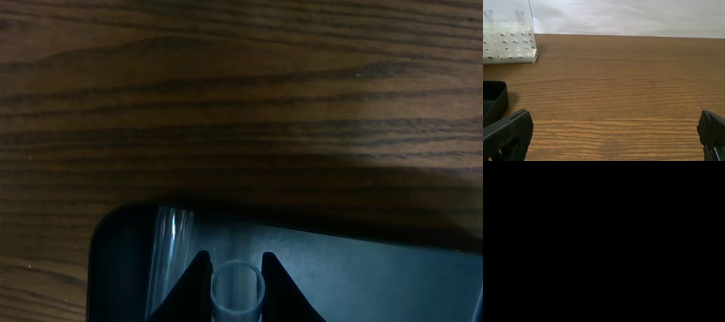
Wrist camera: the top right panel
How far into the scene is the rack located at (492,45), counting from the camera? No need to be exact. Write numbers in words.
four hundred six millimetres
With respect to the gripper, is the rack located at (492,45) located on the left or on the right?
left
